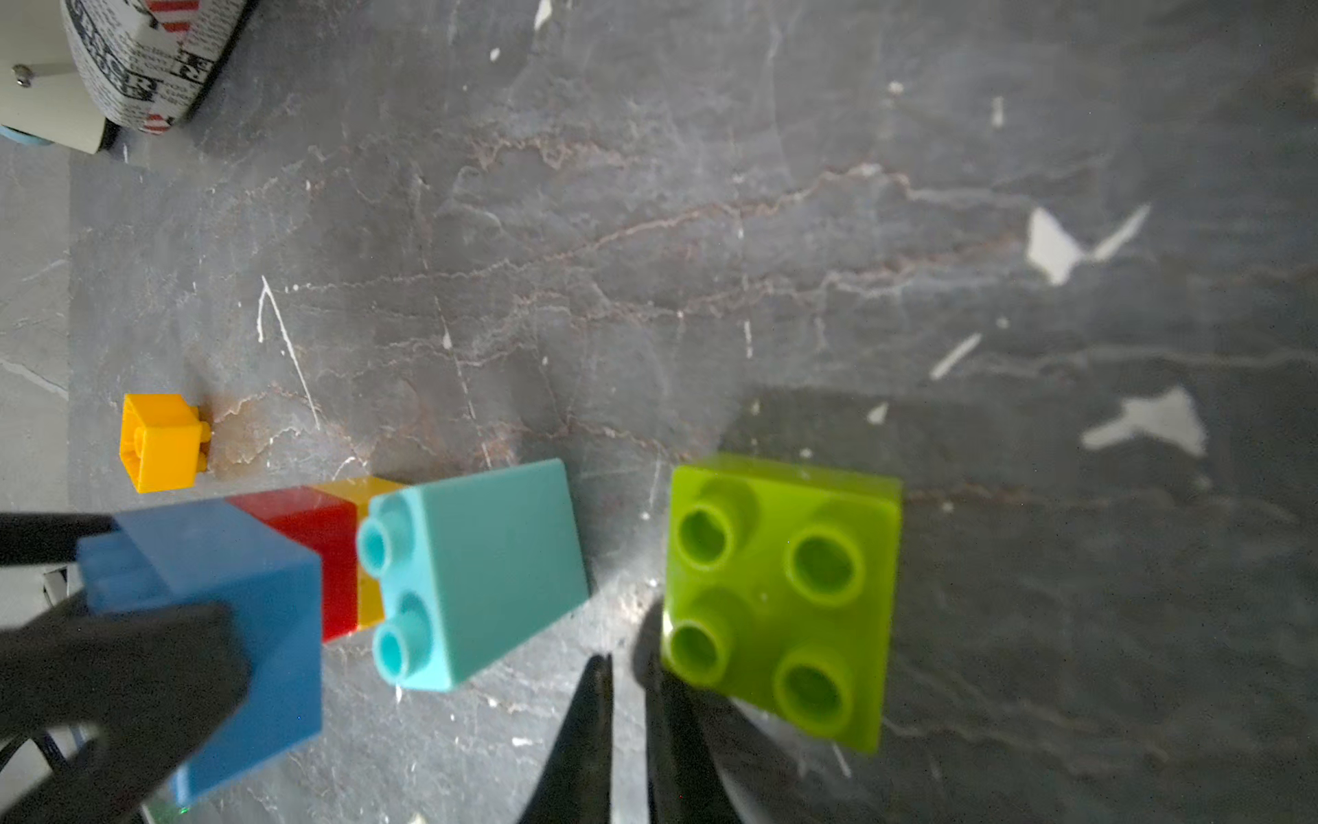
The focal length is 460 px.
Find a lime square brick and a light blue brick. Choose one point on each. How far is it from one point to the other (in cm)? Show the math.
Lime square brick: pixel (784, 536), depth ≈ 6.2 cm
Light blue brick: pixel (469, 547), depth ≈ 8.5 cm
Difference in the image plane ≈ 5.1 cm
Depth difference = 8.5 - 6.2 = 2.3 cm
Distance = sqrt(difference in the image plane^2 + depth difference^2) = sqrt(5.1^2 + 2.3^2) = 5.6 cm
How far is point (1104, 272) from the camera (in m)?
0.060
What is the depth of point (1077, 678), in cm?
6.3
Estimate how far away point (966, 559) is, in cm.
6.9
